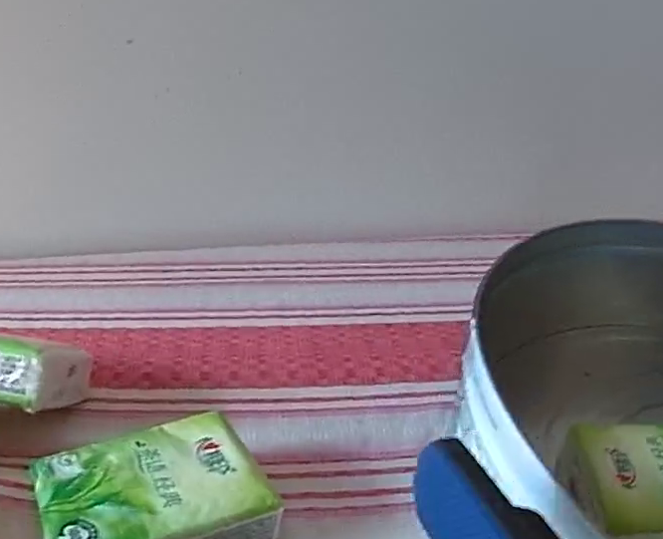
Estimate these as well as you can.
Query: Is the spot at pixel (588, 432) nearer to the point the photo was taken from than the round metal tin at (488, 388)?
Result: No.
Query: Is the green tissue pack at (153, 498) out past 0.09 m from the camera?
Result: Yes.
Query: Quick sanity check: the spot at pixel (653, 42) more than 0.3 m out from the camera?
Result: Yes.
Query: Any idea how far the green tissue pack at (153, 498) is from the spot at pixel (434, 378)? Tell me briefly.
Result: I get 0.156 m.
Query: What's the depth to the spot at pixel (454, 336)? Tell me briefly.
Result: Depth: 0.322 m.
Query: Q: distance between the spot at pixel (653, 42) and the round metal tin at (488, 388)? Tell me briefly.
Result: Straight line: 0.375 m.
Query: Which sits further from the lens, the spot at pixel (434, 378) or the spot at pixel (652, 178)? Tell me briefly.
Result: The spot at pixel (652, 178), by depth.
